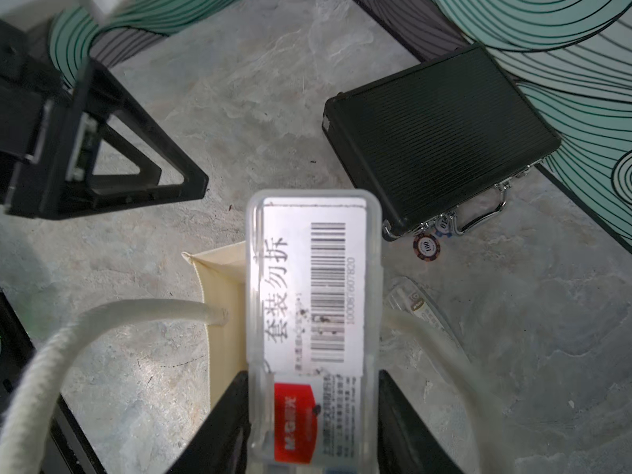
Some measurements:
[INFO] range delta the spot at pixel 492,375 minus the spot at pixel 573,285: -6 cm.
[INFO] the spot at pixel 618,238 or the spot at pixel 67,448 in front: The spot at pixel 67,448.
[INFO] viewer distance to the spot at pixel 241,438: 8 cm.
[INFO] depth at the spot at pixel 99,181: 12 cm.
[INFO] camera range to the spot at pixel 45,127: 10 cm.
